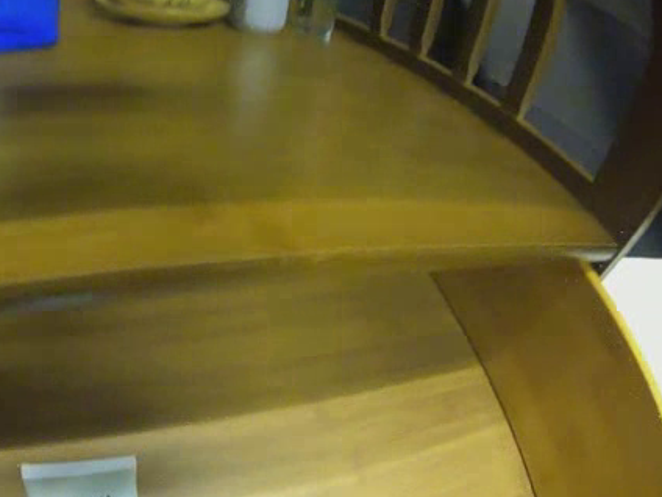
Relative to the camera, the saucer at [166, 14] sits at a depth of 28 centimetres.
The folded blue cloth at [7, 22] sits 22 centimetres from the camera.
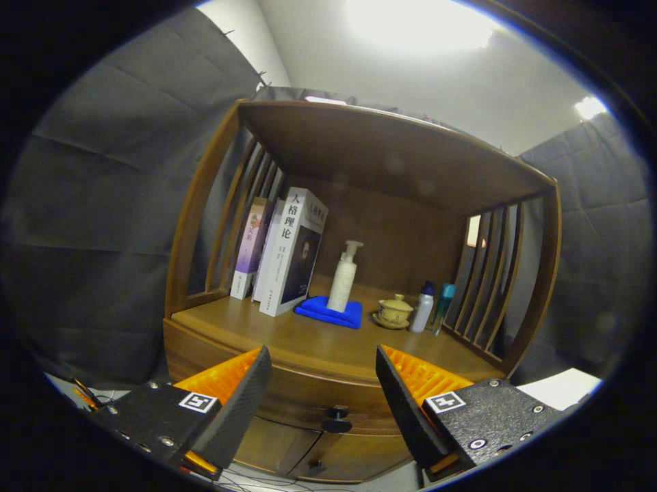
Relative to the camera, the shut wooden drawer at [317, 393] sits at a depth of 22 centimetres.
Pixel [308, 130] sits 33 centimetres from the camera.
